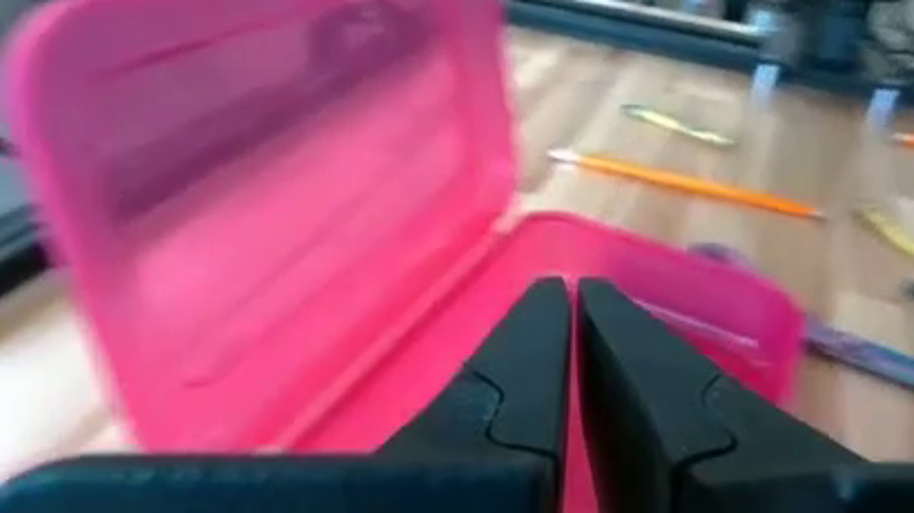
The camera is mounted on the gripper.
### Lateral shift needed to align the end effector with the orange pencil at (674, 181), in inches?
right by 3.9

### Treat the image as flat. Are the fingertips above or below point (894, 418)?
above

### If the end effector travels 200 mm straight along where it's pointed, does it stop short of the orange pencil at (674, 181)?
yes

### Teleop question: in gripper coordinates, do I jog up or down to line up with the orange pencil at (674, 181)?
down

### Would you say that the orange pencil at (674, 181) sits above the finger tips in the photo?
yes

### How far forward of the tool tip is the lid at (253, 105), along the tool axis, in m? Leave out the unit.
0.132

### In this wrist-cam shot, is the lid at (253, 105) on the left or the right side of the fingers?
left

